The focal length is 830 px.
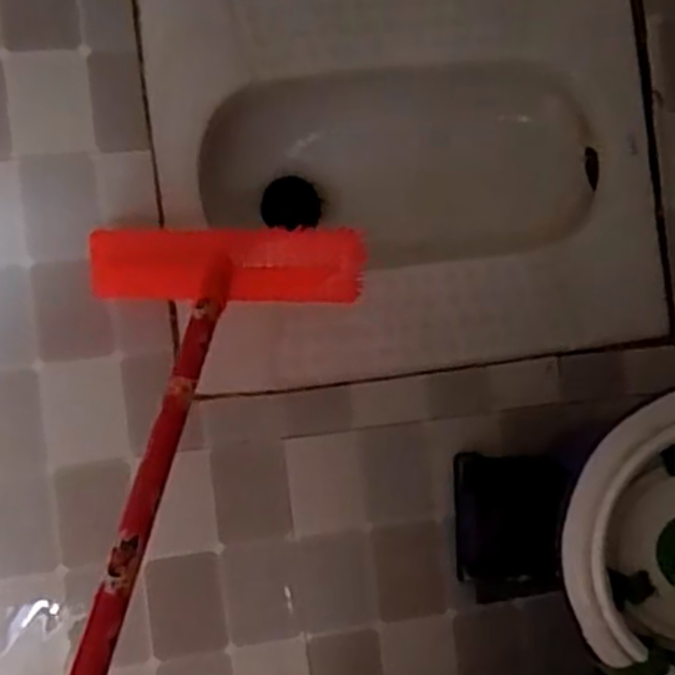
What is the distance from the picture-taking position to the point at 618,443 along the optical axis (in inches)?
25.20

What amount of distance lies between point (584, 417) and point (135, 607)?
493 millimetres

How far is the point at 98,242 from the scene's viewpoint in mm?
735

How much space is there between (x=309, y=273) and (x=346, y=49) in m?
0.27

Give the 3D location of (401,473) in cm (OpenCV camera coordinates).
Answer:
(6.4, 13.8, 83.4)

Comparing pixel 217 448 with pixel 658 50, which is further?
pixel 658 50

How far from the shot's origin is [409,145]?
0.94 metres

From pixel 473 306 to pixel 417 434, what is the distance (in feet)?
0.48

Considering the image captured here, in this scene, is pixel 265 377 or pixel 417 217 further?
pixel 417 217

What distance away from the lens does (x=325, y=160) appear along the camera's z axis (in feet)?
3.17

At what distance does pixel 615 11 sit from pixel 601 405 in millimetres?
415

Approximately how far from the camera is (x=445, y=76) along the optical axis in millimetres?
905

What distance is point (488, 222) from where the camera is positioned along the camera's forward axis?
37.85 inches

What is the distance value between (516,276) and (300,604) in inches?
15.95

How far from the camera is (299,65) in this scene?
2.750 feet

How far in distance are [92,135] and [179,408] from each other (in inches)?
13.34

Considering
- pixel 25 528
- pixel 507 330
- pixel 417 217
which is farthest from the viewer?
pixel 417 217

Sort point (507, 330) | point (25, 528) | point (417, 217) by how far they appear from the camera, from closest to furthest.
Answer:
point (25, 528) < point (507, 330) < point (417, 217)

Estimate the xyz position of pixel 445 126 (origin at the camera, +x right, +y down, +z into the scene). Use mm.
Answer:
(120, -235, 928)

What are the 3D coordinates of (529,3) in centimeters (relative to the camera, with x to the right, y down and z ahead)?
(19.9, -34.6, 86.8)

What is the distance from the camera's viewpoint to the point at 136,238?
2.423 feet

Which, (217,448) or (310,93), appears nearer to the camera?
(217,448)

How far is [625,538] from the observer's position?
0.65m
